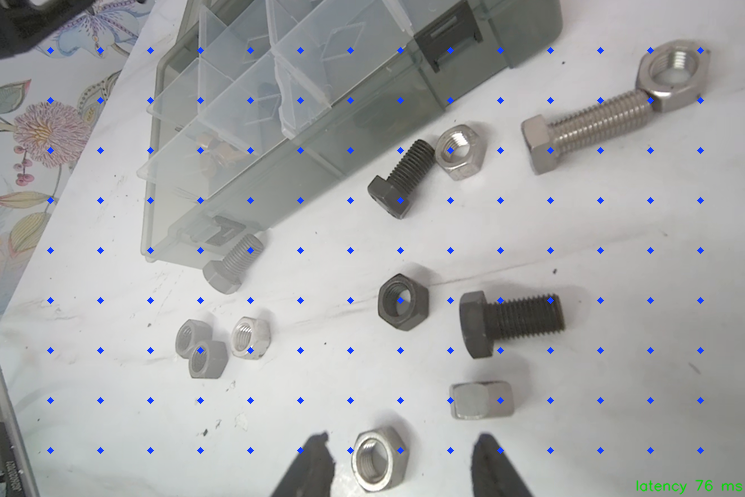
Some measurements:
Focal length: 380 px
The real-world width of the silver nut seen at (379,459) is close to 2.8 centimetres.
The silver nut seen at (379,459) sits 18.2 centimetres from the camera.
